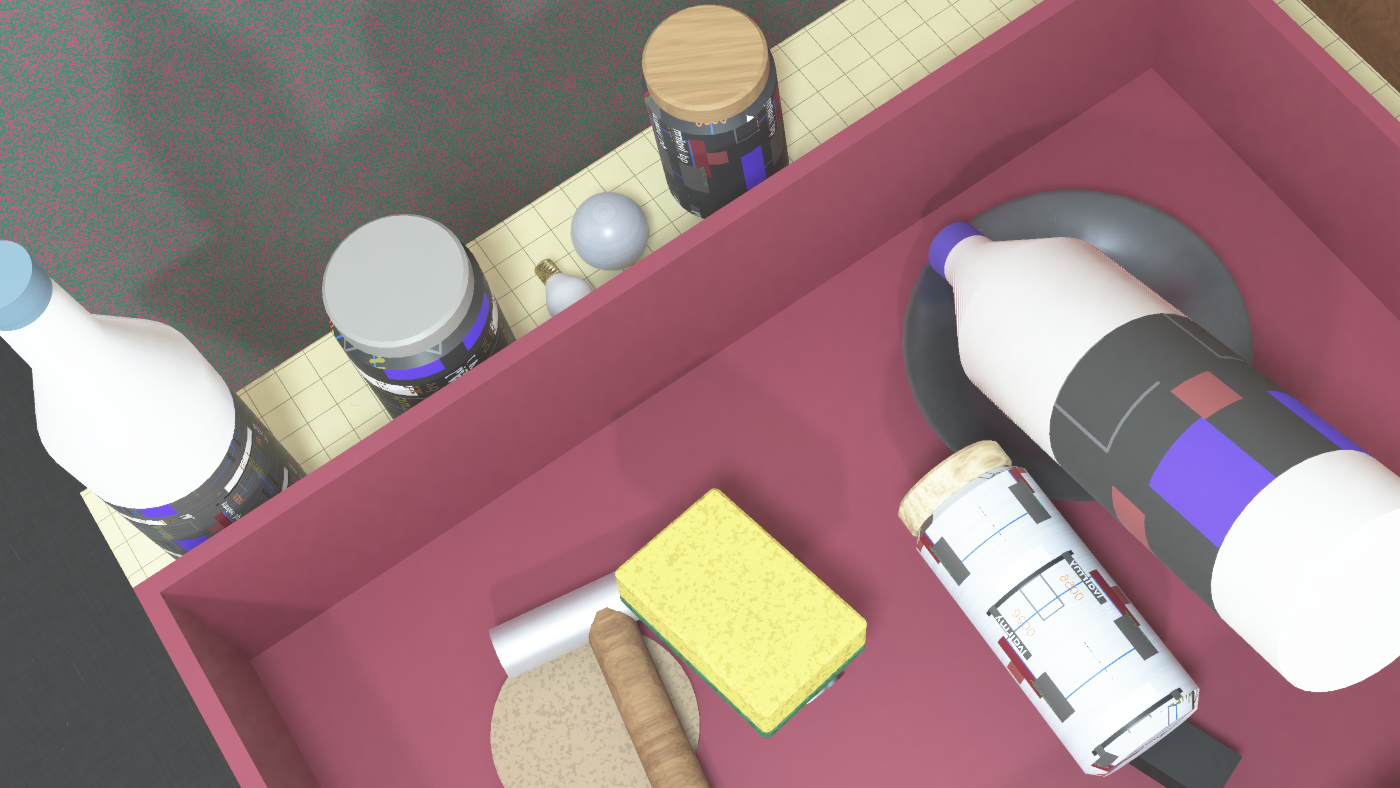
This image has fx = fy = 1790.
1. distance the spot at pixel x=730, y=477 and the block near x=1188, y=760
[metres]
0.264
2. How far is the spot at pixel x=13, y=715 from where the picture was taken? [metres]
1.721
3. Along the viewing direction, how far away is the spot at pixel x=686, y=514? [metres]
0.817
4. Find the real distance, not the image one, between the jar near x=411, y=308 and the hammer near x=619, y=668. [metres]
0.199
